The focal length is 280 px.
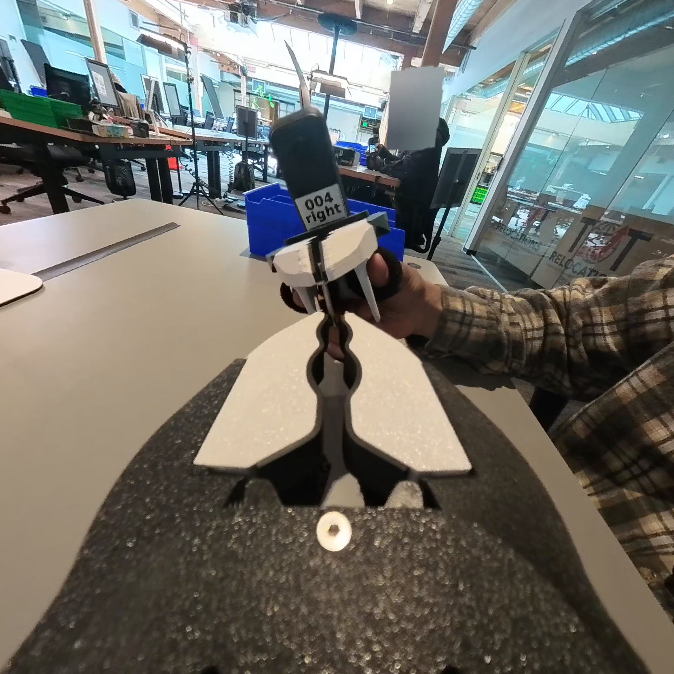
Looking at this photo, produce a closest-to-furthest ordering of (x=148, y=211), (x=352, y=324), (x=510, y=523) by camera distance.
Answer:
(x=510, y=523) < (x=352, y=324) < (x=148, y=211)

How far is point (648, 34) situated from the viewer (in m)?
2.012

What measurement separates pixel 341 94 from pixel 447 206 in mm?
1521

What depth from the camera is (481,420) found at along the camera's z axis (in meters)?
0.075

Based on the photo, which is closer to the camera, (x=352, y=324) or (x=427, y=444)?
(x=427, y=444)

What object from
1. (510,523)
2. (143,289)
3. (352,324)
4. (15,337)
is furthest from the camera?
(143,289)

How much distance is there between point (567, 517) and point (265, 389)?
26.4 cm

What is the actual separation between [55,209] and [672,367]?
9.576ft

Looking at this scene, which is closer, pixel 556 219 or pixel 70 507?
pixel 70 507

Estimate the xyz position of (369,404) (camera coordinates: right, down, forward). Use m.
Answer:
(0.009, 0.019, 0.079)

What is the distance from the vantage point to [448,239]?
4627 mm

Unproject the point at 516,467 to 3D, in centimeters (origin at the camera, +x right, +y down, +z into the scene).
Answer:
(4.1, 3.0, 6.4)

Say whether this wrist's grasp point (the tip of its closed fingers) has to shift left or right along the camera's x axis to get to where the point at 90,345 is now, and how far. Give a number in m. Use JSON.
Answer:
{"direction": "left", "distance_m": 0.232}

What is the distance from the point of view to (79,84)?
2.870m

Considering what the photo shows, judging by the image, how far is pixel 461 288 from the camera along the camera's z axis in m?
2.859

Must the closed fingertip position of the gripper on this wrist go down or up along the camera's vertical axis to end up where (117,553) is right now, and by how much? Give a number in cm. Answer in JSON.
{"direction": "down", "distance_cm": 4.7}

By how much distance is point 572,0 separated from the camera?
108.24 inches

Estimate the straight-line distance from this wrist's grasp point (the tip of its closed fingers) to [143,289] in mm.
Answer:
337

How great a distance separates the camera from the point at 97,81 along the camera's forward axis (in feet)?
7.825

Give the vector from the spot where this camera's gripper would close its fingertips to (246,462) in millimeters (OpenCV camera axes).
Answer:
(-20, 38, -80)

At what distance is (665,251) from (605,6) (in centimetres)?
245.9

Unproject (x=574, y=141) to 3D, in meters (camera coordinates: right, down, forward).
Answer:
(2.110, -1.741, 2.516)

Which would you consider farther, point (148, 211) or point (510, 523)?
point (148, 211)

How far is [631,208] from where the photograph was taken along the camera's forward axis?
192.7 cm

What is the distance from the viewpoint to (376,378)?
88 mm

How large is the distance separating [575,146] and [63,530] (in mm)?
3707

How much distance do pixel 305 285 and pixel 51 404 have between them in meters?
0.225
